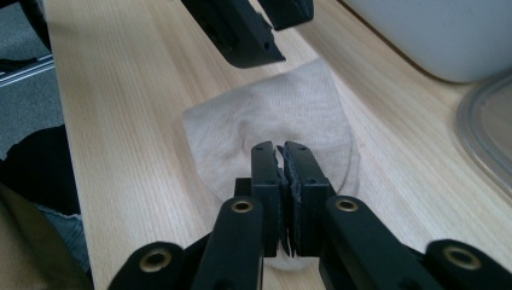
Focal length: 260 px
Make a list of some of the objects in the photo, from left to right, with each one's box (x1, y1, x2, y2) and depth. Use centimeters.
- beige cloth: [0, 184, 92, 290], 17.9 cm
- white plastic container: [344, 0, 512, 82], 14.0 cm
- clear plastic lid: [458, 74, 512, 195], 14.7 cm

